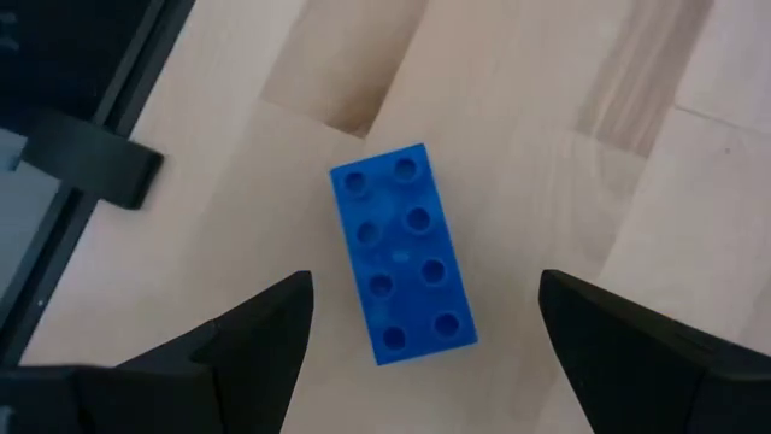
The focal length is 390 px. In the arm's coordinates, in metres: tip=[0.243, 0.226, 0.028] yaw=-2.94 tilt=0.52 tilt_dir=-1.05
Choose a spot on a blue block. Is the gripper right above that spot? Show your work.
Blue block: at (413, 300)
Where the gripper would land: (428, 284)
Error right in the picture ≈ -0.005 m
Error up in the picture ≈ -0.005 m
Picture right, in the arm's axes = (cos(yaw), sin(yaw)) = (cos(-2.94), sin(-2.94)) = (-0.980, -0.200)
Picture up, in the arm's axes = (-sin(yaw), cos(yaw)) = (0.200, -0.980)
Move = error right × picture right + error up × picture up = -0.005 × (-0.980, -0.200) + (-0.005) × (0.200, -0.980) = (0.004, 0.006) m
Target = tip + move = (0.243, 0.226) + (0.004, 0.006) = (0.247, 0.232) m
Length of the move = √(0.004² + 0.006²) = 0.007 m
Lined up (within 0.02 m)? 0.007 < 0.02, so yes
